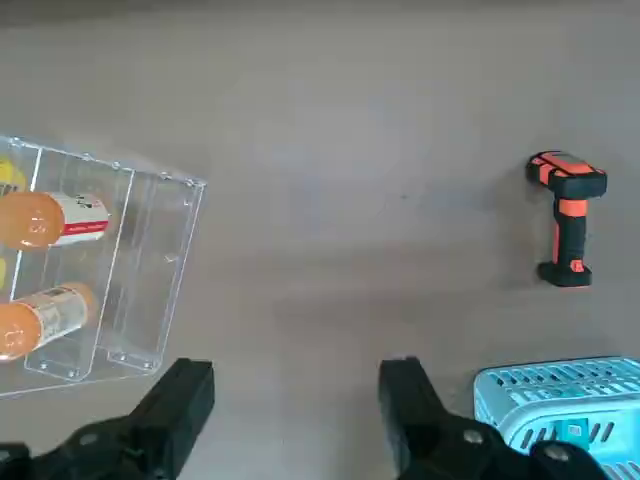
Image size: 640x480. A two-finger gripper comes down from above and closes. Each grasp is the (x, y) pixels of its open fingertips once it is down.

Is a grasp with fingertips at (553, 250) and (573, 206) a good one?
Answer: No

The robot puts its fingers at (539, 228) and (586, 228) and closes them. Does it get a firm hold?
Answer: Yes

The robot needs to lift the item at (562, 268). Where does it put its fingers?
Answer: [[540, 217], [591, 217]]

